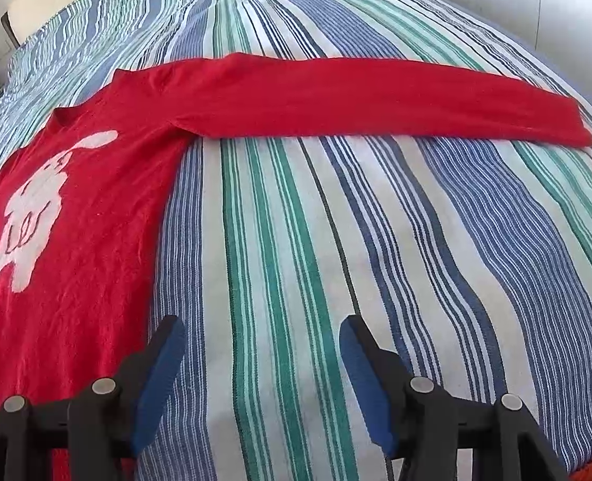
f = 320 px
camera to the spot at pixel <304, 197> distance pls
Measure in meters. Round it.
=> Depth: 0.19 meters.
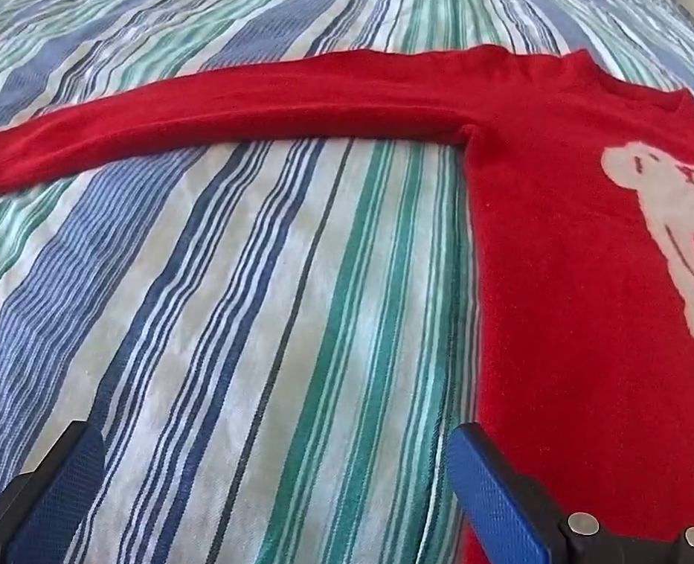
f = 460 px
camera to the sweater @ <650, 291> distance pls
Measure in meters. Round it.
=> Depth: 0.19 meters.
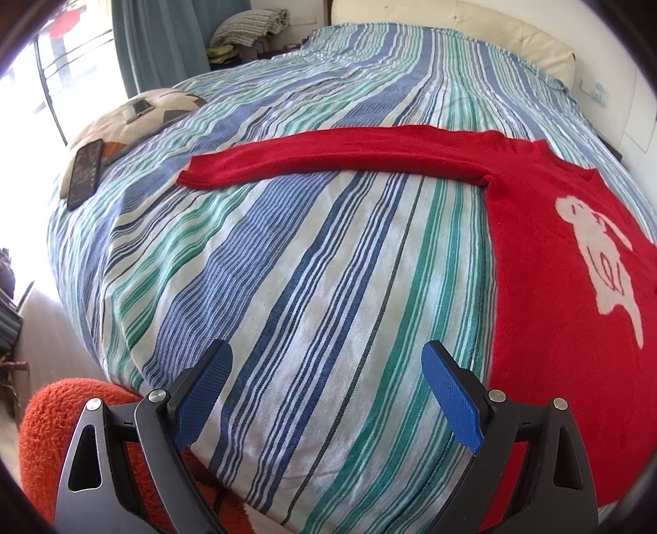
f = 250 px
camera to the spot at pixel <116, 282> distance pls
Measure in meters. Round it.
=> Depth: 0.15 meters.
